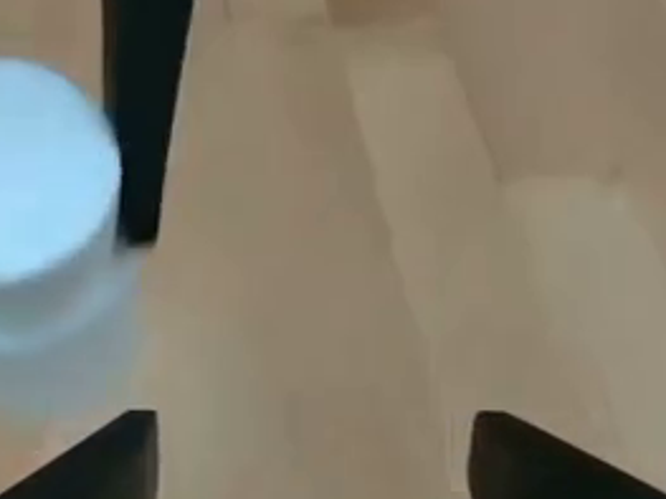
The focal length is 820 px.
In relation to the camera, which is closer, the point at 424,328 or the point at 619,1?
the point at 424,328

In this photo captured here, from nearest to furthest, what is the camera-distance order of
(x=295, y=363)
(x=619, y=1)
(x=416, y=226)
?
1. (x=295, y=363)
2. (x=416, y=226)
3. (x=619, y=1)

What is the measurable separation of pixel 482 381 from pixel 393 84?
0.142m

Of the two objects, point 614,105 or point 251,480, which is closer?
point 251,480

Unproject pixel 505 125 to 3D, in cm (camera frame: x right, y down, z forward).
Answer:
(7.0, -5.1, 35.9)

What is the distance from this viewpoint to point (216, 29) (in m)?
0.394

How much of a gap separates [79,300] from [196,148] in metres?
0.247

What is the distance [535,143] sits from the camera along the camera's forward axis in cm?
35.3

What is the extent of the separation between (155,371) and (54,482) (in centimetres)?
22.8

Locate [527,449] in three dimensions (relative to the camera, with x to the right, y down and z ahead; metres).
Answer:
(0.021, 0.022, 0.092)

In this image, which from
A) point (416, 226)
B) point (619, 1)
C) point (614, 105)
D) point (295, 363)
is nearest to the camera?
point (295, 363)

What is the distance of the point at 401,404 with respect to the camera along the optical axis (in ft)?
0.958

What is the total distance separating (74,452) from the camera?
0.087m

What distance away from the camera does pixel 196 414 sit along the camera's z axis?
0.955 feet

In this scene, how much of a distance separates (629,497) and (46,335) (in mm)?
80

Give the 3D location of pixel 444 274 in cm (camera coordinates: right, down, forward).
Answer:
(4.1, 1.0, 32.1)

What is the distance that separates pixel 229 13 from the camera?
400mm

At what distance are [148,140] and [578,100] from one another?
28.1cm

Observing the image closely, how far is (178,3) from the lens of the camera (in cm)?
11.5

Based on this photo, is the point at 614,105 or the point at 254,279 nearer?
the point at 254,279

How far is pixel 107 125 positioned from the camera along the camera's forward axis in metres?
0.116

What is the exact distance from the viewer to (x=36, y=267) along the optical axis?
0.344 feet

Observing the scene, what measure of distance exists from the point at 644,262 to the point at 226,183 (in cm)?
16.4
